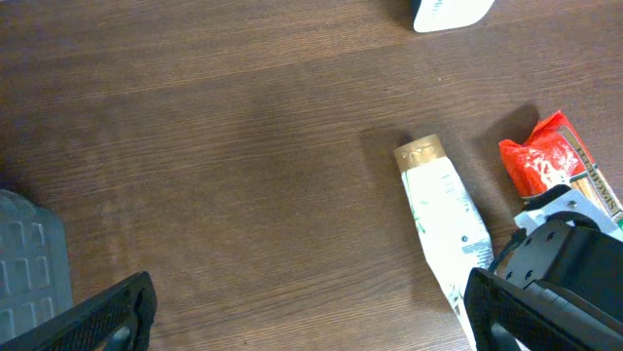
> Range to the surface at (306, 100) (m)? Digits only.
0.369
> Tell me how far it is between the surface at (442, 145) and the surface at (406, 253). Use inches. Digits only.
5.1
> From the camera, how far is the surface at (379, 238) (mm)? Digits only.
344
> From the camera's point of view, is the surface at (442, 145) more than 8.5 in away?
Yes
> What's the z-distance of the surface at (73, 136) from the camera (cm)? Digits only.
35.5
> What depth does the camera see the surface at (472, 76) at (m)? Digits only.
0.380
